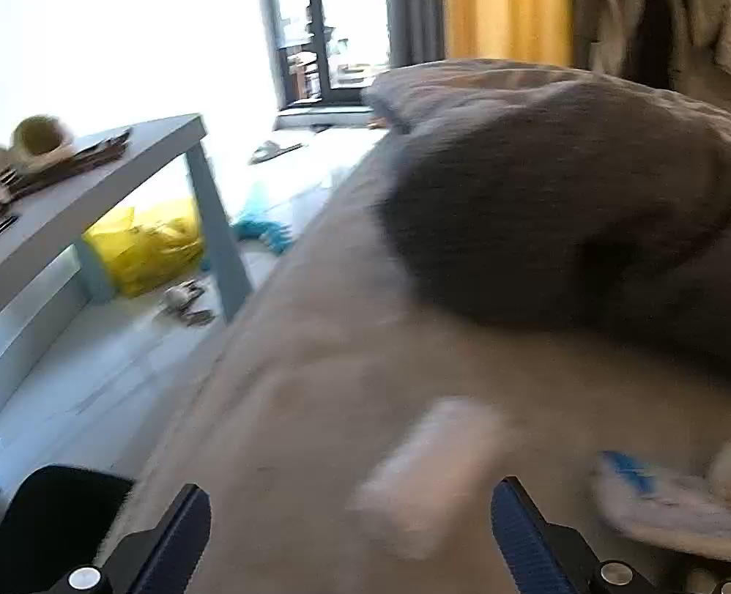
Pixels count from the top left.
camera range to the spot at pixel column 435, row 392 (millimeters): 214
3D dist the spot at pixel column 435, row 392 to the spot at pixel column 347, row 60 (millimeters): 2253
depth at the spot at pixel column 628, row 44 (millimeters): 1185
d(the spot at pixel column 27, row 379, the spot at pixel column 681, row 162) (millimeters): 1243
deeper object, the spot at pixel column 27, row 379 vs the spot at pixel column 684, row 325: spot at pixel column 27, row 379
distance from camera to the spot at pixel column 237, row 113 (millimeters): 1842
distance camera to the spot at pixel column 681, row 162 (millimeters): 188
